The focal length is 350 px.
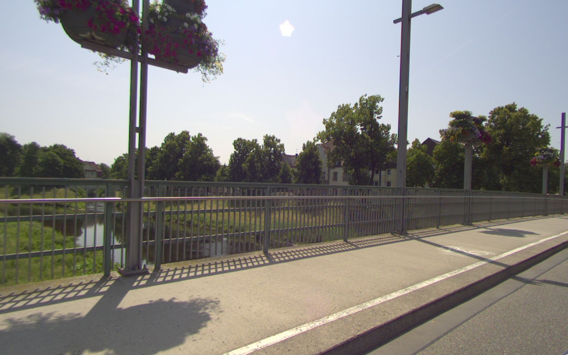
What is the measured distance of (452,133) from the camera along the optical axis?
42.5 ft

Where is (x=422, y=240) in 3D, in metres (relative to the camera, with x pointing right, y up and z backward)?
(3.47, -1.51, -8.82)

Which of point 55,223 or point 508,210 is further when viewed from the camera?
point 508,210

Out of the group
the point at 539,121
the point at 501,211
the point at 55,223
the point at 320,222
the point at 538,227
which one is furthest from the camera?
the point at 539,121

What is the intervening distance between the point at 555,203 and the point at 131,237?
26.5m

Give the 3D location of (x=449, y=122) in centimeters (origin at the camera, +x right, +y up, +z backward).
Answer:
(623, 199, -1331)

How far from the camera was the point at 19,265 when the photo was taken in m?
26.2

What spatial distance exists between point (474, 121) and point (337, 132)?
1797 inches

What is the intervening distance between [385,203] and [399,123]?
7.54ft

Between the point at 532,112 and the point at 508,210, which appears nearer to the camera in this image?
the point at 508,210

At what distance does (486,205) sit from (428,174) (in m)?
51.4

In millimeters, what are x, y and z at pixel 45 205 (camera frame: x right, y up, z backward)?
(-2895, -331, -4268)

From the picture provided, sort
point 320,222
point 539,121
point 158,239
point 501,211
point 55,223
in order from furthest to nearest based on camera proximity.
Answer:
point 539,121
point 501,211
point 320,222
point 158,239
point 55,223

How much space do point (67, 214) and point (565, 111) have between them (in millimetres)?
31057

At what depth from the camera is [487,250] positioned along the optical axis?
7.73 metres

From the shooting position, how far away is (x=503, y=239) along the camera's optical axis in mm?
9345

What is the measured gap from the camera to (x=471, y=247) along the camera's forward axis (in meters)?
7.97

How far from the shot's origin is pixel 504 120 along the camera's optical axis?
180ft

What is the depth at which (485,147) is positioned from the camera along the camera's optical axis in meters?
55.4

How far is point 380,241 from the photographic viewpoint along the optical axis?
27.1 ft

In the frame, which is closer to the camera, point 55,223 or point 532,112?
point 55,223

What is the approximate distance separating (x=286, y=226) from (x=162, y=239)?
2.51 metres

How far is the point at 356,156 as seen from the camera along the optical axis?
62989mm
